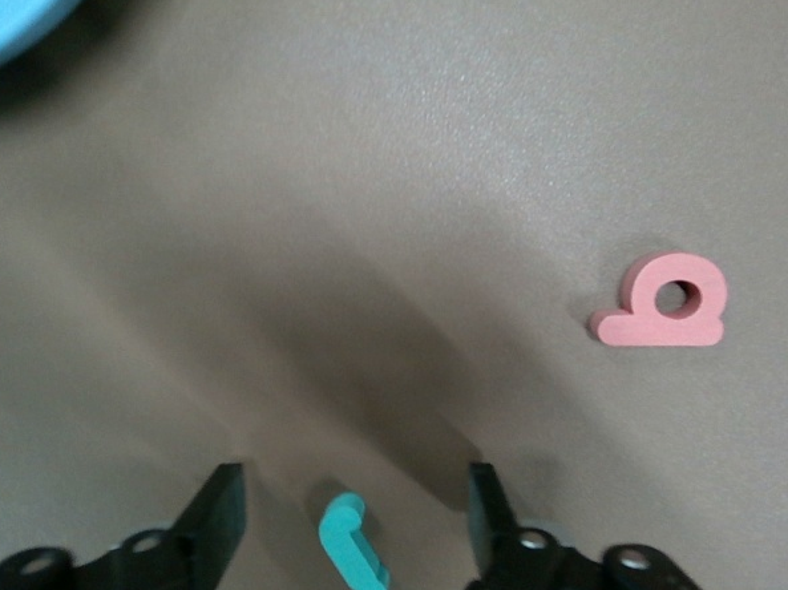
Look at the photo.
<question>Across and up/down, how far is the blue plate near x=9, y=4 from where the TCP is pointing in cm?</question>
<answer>Left by 7.7 cm, then up by 13.2 cm</answer>
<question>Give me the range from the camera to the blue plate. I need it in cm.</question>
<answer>11.8 cm</answer>
